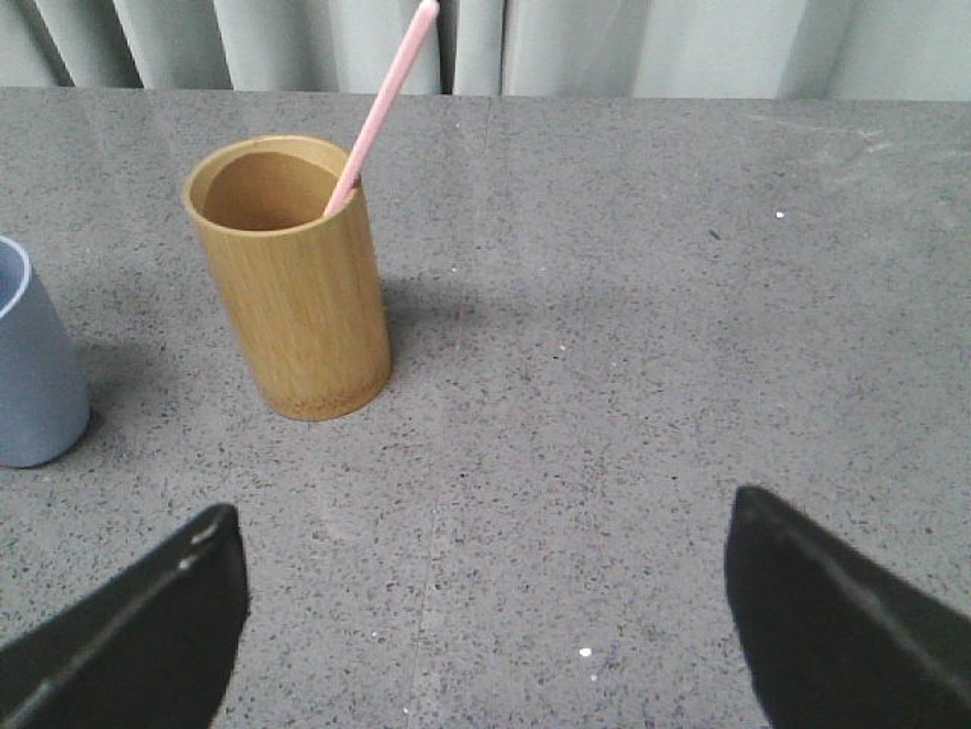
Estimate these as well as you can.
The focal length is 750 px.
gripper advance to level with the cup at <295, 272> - 8.7 inches.
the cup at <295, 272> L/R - Left.
